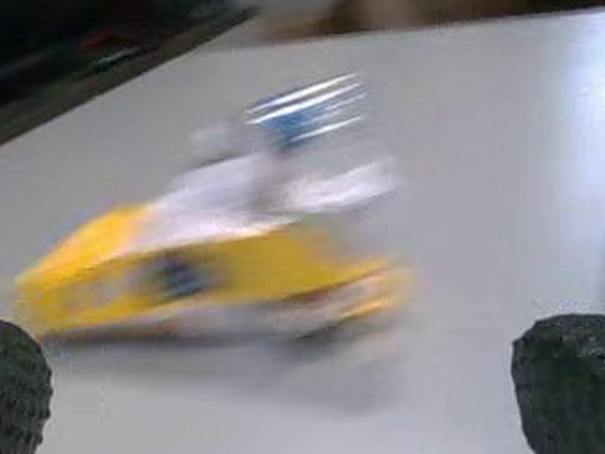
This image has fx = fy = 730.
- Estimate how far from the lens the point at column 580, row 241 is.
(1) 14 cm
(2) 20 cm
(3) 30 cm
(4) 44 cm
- 4
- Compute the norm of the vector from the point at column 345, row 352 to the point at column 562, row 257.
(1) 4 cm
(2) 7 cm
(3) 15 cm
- 3
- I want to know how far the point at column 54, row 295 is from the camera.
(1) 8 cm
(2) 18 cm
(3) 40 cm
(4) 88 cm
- 3
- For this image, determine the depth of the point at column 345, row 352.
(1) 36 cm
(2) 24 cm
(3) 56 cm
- 1
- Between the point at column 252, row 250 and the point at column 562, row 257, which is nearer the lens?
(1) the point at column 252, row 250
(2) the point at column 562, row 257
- 1
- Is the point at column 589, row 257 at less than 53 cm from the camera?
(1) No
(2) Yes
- 2
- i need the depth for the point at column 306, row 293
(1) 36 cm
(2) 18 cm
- 1
